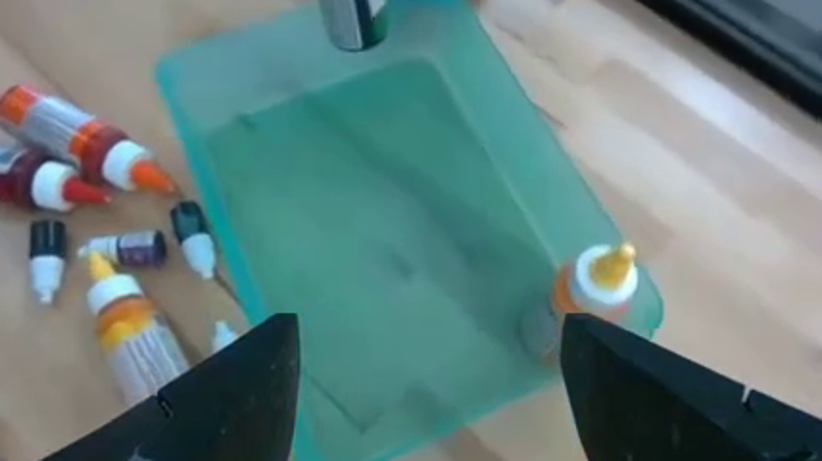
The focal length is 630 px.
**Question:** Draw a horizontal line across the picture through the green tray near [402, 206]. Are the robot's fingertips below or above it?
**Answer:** The robot's fingertips appear below the green tray near [402, 206] in the picture.

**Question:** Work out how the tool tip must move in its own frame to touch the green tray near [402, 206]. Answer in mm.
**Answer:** Shift 1 mm left, 60 mm down and 275 mm forward.

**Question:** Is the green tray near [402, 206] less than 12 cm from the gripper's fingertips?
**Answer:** no

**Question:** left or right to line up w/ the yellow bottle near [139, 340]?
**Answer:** It's left for the yellow bottle near [139, 340].

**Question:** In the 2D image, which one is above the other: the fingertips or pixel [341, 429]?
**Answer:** The fingertips appear above pixel [341, 429] in the 2D image.

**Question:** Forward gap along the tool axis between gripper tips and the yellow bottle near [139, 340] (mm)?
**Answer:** Around 183 mm to go.

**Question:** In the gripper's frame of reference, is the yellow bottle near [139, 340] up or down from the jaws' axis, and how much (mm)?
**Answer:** The gripper should go 103 mm down.

